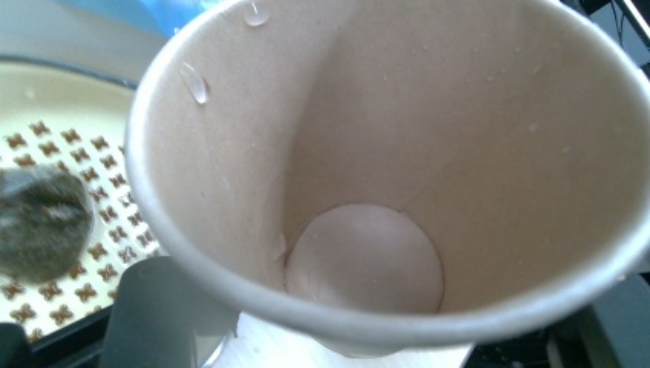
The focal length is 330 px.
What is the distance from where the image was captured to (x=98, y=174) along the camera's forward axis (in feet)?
0.560

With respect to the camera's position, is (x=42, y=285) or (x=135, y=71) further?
(x=135, y=71)

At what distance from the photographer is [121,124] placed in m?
0.182

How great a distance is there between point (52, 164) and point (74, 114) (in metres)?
0.029

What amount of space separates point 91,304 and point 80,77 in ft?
0.353

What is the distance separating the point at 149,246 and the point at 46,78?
0.092m

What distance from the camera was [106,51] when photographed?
16.7cm

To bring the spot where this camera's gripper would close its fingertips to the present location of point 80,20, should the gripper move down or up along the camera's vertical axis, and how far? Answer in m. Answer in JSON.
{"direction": "up", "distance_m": 0.080}

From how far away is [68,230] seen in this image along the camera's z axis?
147 mm

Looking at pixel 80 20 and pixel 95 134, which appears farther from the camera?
pixel 95 134

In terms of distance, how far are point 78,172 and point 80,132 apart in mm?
23

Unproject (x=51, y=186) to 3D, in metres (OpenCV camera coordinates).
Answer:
(-0.122, 0.001, 0.147)

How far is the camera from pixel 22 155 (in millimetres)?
155

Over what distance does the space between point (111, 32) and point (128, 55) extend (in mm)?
16

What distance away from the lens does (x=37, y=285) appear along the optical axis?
14.2 cm

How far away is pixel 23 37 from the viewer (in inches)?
5.91

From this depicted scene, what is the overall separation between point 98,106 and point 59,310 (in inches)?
3.96

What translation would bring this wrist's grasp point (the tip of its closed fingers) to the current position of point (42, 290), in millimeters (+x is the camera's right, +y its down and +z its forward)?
(-130, 39, 30)

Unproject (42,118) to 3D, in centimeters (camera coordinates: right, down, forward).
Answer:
(-14.0, -3.2, 16.4)

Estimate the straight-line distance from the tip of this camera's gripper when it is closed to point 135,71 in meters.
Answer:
0.147

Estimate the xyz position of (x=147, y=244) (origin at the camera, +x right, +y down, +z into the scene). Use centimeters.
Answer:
(-9.1, 3.1, 17.0)

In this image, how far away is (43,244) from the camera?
0.138 meters

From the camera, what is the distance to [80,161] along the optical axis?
16.8 centimetres
